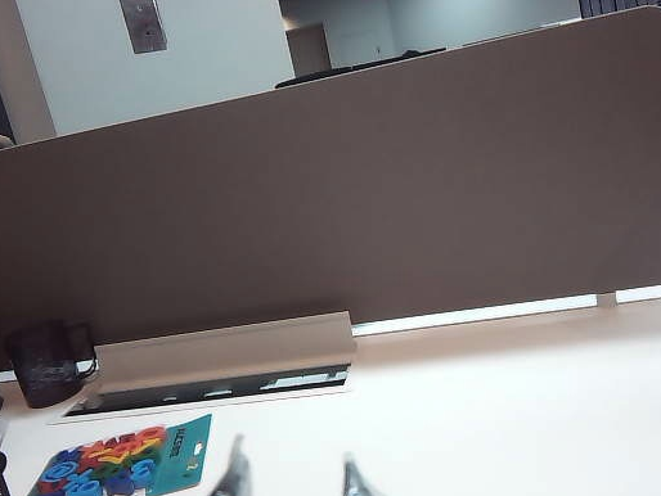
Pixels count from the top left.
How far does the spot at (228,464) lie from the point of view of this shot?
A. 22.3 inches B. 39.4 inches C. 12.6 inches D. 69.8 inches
A
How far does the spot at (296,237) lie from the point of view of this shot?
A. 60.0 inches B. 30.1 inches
B
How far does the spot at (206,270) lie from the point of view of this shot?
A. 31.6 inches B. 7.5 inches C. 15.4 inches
A
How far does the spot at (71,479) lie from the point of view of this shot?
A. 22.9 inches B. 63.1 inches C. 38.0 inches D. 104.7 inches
A
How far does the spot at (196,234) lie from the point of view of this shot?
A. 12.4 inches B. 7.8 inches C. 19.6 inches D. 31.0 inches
D
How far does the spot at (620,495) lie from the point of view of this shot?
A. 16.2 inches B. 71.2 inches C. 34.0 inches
A
